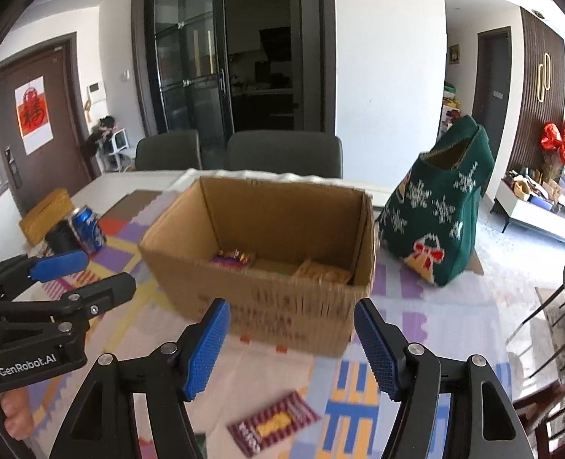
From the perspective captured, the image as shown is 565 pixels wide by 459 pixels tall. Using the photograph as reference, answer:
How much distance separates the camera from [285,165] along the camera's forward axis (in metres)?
0.682

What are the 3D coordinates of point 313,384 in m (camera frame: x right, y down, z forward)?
(0.034, 0.179, 0.226)

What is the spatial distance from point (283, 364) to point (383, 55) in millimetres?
1346

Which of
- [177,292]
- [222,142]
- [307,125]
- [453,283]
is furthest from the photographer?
[222,142]

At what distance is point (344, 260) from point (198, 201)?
229 millimetres

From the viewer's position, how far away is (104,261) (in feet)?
1.346

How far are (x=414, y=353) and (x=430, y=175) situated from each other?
270 millimetres

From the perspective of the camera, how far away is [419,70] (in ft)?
2.823

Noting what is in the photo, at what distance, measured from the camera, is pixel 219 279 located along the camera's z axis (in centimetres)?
19.3

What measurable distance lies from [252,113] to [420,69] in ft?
9.150

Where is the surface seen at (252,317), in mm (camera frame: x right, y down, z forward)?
(-30, 88, 225)

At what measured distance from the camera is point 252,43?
273.3 centimetres

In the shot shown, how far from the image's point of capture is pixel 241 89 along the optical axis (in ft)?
10.306

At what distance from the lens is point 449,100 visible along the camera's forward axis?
2.474m

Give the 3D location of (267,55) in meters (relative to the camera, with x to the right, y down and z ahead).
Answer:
(-0.260, -2.684, 2.877)

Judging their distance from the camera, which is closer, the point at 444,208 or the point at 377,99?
the point at 444,208

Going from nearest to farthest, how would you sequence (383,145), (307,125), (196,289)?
(196,289), (383,145), (307,125)

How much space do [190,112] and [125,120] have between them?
703 millimetres

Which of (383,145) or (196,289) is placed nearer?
(196,289)

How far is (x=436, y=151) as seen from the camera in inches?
10.60

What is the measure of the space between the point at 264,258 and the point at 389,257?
0.217m

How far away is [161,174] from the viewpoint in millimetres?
766

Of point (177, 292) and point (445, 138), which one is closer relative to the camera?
point (177, 292)
